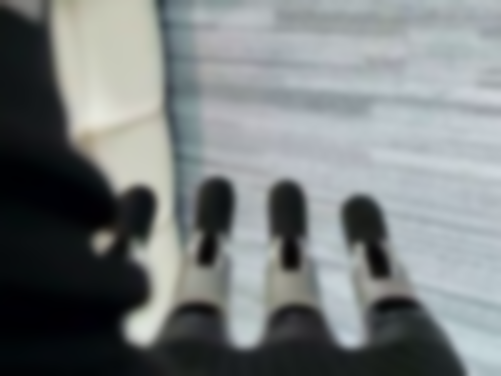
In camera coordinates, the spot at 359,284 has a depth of 15 centimeters.
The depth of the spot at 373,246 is 16 centimeters.
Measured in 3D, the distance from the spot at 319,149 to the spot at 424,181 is 14 centimeters.
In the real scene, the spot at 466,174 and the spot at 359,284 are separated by 58 centimeters, point to point.
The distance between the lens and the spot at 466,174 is 68 centimeters.
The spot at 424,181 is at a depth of 71 centimeters.
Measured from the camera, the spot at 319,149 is 76 centimeters away.
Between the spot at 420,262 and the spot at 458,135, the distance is 19 centimeters.
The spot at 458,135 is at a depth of 67 centimeters.
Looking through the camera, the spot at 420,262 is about 75 centimeters away.
